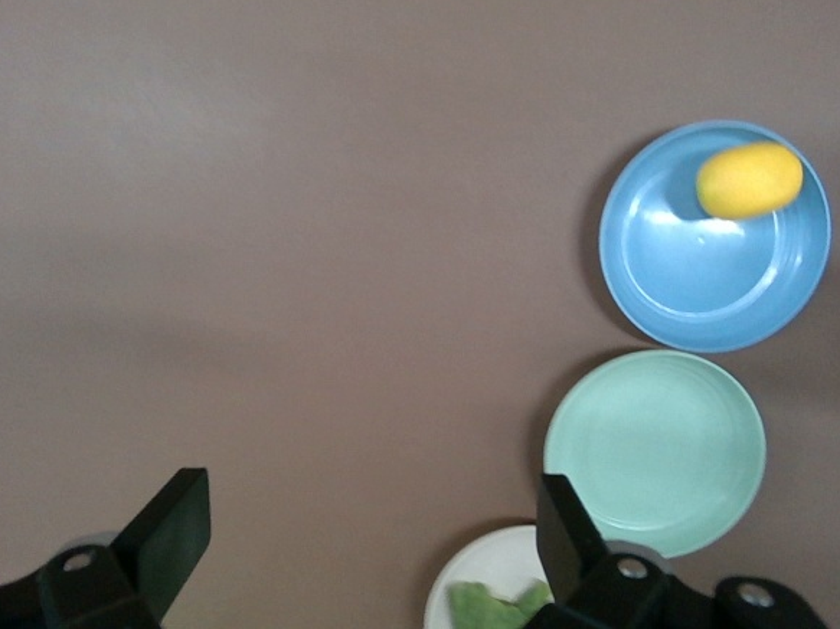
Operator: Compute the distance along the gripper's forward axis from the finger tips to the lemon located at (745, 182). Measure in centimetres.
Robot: 29
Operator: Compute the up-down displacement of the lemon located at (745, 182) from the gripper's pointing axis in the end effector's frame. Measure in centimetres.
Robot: up by 12
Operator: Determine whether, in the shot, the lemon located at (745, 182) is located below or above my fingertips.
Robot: above
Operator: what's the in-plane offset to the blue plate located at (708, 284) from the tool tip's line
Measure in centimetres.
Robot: right by 28, up by 4
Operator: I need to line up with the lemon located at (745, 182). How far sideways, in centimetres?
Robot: right by 28
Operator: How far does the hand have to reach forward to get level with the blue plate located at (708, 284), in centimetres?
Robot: 34
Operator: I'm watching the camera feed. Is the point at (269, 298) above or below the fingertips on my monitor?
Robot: above
